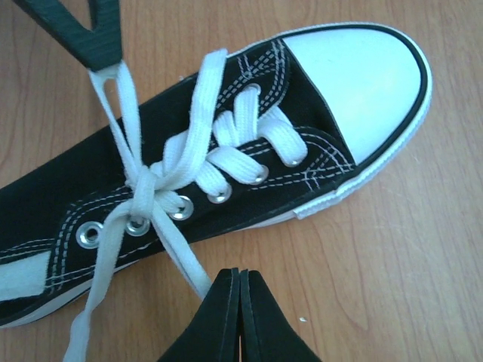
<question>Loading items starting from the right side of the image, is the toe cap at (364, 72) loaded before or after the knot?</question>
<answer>before</answer>
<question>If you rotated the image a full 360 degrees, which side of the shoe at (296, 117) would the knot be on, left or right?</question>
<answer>left</answer>
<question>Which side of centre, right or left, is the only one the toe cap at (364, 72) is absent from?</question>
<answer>left</answer>
